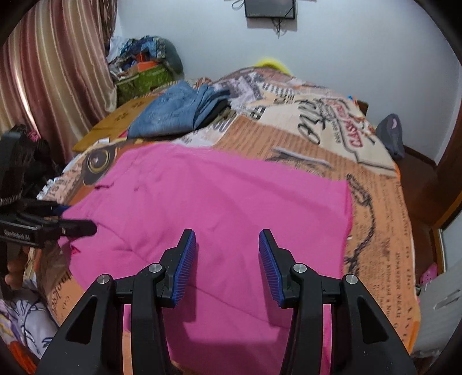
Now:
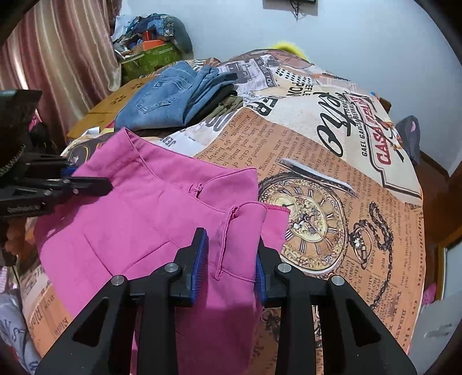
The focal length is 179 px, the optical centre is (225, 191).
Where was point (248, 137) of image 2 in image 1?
[246, 135]
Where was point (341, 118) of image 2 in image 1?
[317, 117]
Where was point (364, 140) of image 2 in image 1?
[337, 131]
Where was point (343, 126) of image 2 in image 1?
[318, 123]
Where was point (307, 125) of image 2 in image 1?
[290, 124]
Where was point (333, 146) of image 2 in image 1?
[312, 137]
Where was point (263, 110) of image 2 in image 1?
[255, 116]
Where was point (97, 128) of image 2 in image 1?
[106, 139]
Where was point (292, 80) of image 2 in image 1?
[277, 92]
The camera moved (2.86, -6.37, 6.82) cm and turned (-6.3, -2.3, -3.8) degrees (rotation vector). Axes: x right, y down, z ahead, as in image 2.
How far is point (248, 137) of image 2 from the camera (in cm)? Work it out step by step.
Match in image 1: (246, 135)
Lens distortion: small
Without the rotation = (246, 135) rotated by (6.3, 2.3, 3.8) degrees = (259, 114)
Disparity in y = 114 − 137 = -23 px
Pixels from centre = 114 − 191 = -77 px
Depth = (focal length × move down − pixels from centre × move ahead) ÷ disparity = (179 × (-6.37) − (-77) × 6.82) ÷ (-23) = (-1140.23 − (-525.14)) ÷ (-23) = -615.09 ÷ (-23) = 26.7 cm
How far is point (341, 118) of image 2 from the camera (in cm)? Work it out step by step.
Match in image 1: (317, 117)
Lens distortion: too large to triangulate
Estimated depth ≈ 27.0 cm
